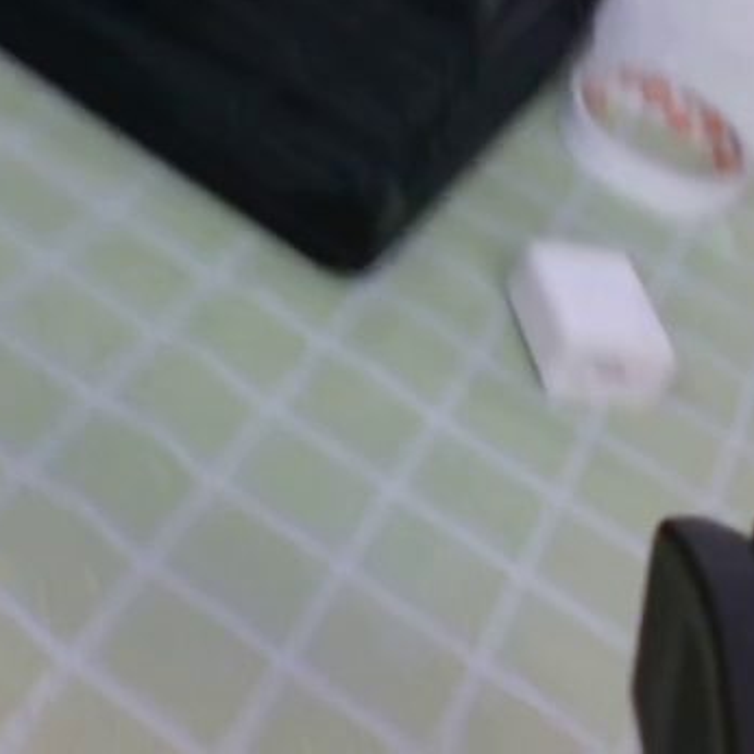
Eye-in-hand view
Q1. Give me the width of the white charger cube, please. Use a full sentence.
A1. A grasp on the white charger cube requires a jaw opening of about 50mm.

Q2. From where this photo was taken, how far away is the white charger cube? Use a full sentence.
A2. The camera is separated from the white charger cube by 493mm.

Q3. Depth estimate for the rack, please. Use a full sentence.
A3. From where the picture was taken, the rack is about 592mm away.

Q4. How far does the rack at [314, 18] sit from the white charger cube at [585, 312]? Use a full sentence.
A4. The Euclidean distance from the white charger cube at [585, 312] to the rack at [314, 18] measures 187mm.

